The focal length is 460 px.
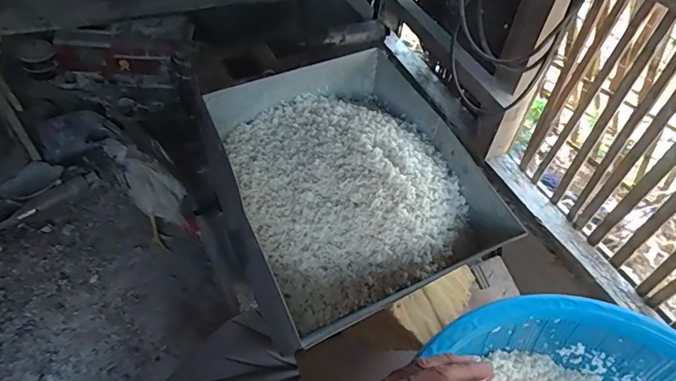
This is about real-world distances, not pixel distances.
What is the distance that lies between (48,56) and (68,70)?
0.107 meters

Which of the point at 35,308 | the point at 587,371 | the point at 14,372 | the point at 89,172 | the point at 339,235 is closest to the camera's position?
the point at 339,235

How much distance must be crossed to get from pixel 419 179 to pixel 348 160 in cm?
7.1

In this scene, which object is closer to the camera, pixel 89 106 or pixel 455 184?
pixel 455 184

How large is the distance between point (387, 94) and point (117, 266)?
1.337 metres

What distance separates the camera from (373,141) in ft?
1.474

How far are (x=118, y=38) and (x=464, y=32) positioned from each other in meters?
1.169

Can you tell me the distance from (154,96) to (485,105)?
4.099 ft

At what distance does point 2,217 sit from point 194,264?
654 millimetres

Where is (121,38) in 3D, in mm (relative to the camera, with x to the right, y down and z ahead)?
(-746, -526, 1572)

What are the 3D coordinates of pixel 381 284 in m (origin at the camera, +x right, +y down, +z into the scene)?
(0.039, 0.084, 0.411)

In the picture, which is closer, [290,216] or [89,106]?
[290,216]

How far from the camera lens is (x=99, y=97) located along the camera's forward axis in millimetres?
1829

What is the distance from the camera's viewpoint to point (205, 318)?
57.25 inches

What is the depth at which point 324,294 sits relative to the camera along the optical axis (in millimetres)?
417

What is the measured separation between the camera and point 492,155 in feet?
4.406

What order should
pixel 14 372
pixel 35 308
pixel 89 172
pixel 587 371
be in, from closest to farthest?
pixel 587 371
pixel 14 372
pixel 35 308
pixel 89 172

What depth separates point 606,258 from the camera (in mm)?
1168

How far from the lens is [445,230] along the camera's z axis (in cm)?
42.2

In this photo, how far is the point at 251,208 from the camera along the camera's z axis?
0.450m

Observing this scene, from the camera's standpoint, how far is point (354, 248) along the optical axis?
41.7cm

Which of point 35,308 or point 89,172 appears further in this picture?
point 89,172

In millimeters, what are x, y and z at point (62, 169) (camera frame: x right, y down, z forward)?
(-1037, -78, 1715)
